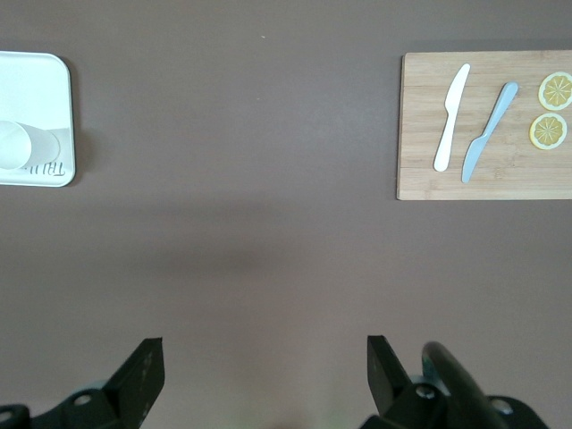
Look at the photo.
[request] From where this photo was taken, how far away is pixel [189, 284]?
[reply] From the lens, pixel [189, 284] is about 63.8 cm away.
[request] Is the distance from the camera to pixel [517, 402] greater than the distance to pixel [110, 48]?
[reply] nope
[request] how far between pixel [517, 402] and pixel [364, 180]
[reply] distance from pixel [517, 402] to pixel [364, 180] is roughly 52.3 cm
